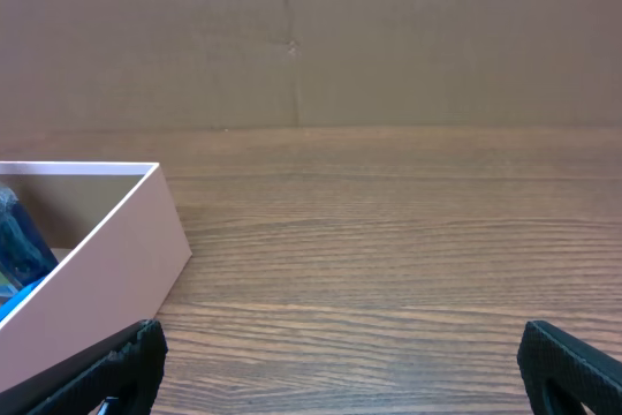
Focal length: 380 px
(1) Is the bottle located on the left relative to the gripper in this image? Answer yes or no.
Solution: yes
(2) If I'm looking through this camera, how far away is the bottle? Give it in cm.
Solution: Depth: 29.5 cm.
